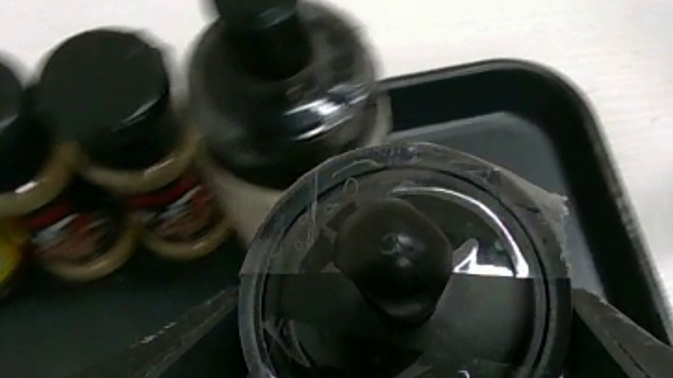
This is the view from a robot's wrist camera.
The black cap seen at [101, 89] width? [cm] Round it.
4
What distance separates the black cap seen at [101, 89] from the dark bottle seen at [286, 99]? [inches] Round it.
2
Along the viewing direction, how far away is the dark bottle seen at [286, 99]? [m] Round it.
0.20
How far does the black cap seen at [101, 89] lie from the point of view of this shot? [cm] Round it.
21
